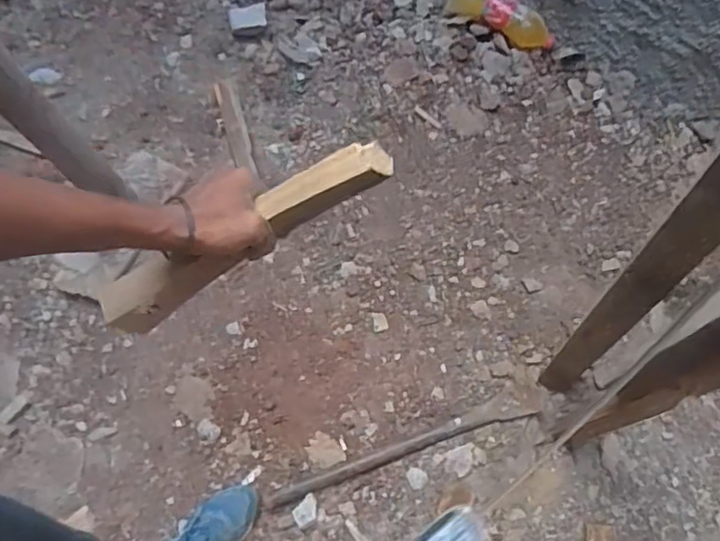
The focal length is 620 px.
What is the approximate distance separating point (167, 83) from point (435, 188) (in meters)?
0.83

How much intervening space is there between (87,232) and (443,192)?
1.19 metres

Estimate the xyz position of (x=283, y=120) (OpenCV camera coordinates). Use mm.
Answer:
(-202, -406, 1755)

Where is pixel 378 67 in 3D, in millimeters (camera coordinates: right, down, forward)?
(57, -562, 1773)

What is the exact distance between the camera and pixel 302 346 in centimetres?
143.7

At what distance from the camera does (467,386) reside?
1.35 meters

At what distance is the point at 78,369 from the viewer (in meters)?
1.51

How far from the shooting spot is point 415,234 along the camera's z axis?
1.54m

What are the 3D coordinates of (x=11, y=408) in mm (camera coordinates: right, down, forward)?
(-786, 318, 1491)

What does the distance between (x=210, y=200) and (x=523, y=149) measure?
122.5cm

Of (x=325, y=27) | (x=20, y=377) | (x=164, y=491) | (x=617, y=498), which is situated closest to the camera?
(x=617, y=498)

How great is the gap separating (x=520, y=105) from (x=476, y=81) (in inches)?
5.43

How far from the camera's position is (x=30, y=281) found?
5.332ft

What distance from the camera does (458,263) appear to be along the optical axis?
148.7 cm

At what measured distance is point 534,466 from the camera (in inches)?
50.19

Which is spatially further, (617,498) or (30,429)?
(30,429)

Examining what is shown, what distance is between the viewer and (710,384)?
0.68m

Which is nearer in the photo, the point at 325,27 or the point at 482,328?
the point at 482,328

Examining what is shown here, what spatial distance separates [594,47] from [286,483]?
1362 millimetres

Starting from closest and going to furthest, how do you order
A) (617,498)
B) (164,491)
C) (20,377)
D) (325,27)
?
(617,498)
(164,491)
(20,377)
(325,27)

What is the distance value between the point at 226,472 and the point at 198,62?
113.7cm

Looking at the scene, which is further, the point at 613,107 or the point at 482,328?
the point at 613,107

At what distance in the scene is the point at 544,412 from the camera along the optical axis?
1.32 metres
